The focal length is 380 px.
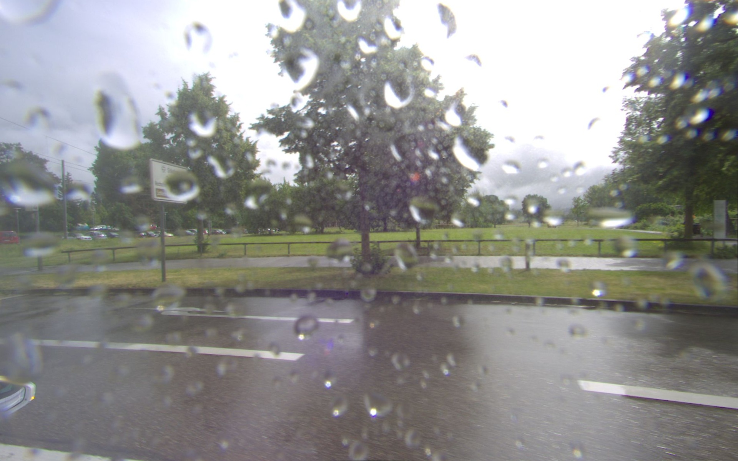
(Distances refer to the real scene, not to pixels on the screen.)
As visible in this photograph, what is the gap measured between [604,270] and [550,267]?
5.16ft

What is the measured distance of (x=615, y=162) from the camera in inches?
693

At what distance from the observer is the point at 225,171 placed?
2305cm

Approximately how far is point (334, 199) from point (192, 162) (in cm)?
3164

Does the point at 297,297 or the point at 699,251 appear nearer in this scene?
the point at 297,297

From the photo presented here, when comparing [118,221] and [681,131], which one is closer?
[681,131]

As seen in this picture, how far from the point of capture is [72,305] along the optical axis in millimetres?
8103

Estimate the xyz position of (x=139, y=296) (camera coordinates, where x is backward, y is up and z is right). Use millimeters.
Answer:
(-10161, -1509, -6192)

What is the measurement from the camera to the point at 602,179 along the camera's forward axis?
57.2 feet

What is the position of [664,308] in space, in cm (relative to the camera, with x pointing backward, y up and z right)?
(-679, -123, 532)

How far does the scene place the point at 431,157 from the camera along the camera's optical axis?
11072mm

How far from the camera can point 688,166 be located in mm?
8466

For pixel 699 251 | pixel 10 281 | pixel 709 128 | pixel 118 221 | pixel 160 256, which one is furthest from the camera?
pixel 118 221

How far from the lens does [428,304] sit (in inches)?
319

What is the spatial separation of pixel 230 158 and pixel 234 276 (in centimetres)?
1062

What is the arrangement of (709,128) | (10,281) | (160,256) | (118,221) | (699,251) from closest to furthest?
(709,128) < (10,281) < (699,251) < (160,256) < (118,221)

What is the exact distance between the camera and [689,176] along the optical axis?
8.43 metres

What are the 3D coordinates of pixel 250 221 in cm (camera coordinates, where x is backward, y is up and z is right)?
(-5465, 221, -1725)

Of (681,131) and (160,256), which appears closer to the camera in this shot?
(681,131)

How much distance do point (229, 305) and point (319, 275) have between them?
4.14 m

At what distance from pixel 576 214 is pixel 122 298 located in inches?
3078

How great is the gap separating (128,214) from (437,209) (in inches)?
3001

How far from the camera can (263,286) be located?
971cm
